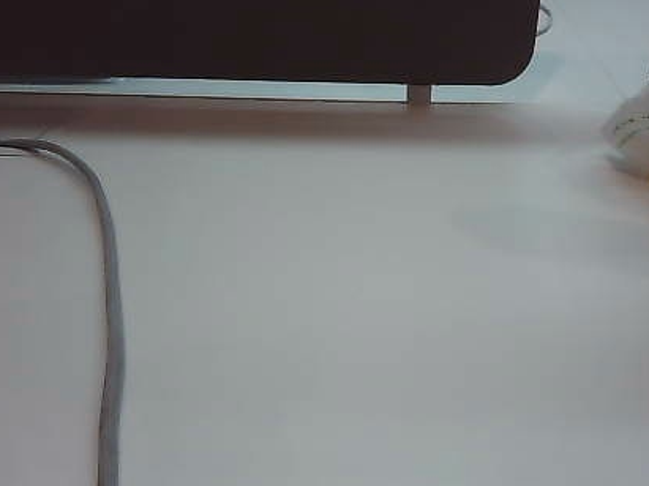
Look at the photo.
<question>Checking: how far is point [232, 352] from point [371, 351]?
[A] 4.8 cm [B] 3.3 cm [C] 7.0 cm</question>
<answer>[C]</answer>
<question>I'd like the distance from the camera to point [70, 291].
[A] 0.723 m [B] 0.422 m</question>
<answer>[B]</answer>
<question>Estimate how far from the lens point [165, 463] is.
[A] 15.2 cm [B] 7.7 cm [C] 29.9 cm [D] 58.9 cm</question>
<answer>[C]</answer>
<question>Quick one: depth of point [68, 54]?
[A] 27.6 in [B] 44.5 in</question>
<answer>[A]</answer>
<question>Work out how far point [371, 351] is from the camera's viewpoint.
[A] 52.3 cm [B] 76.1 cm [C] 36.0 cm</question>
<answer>[C]</answer>
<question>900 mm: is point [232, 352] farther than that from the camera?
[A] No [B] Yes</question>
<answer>[A]</answer>
